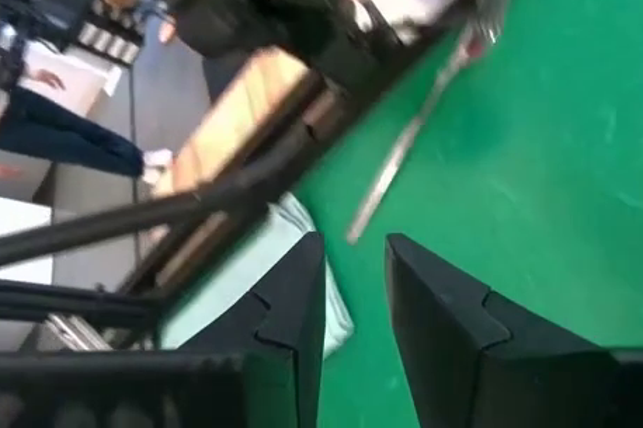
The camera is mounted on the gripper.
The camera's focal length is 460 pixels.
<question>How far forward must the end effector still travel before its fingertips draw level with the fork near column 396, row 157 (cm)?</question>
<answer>roughly 19.4 cm</answer>
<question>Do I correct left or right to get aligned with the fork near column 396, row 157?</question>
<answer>right</answer>
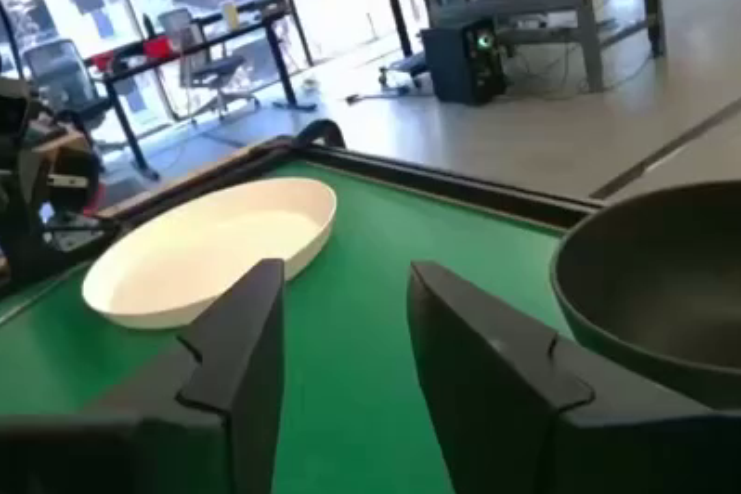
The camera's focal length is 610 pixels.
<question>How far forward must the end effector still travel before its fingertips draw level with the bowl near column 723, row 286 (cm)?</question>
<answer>roughly 17.2 cm</answer>
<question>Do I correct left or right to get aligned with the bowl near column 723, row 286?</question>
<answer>right</answer>
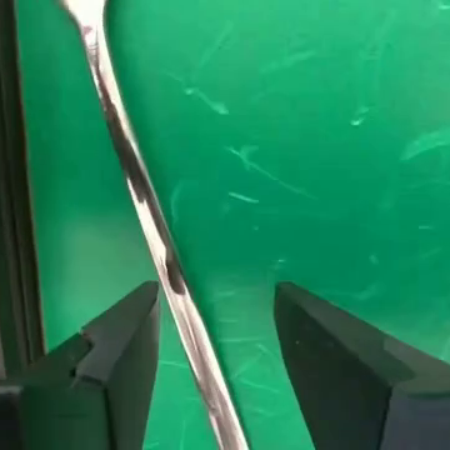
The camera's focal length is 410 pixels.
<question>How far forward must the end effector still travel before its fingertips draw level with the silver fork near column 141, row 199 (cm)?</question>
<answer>roughly 2.6 cm</answer>
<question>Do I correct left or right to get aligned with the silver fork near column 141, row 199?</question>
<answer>left</answer>
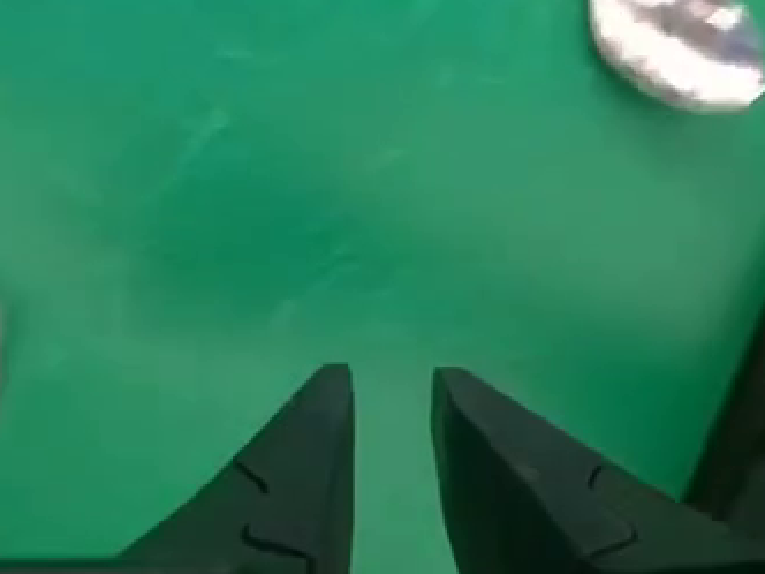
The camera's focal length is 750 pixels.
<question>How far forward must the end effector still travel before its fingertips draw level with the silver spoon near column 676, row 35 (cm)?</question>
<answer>roughly 15.1 cm</answer>
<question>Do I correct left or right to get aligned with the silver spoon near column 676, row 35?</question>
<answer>right</answer>
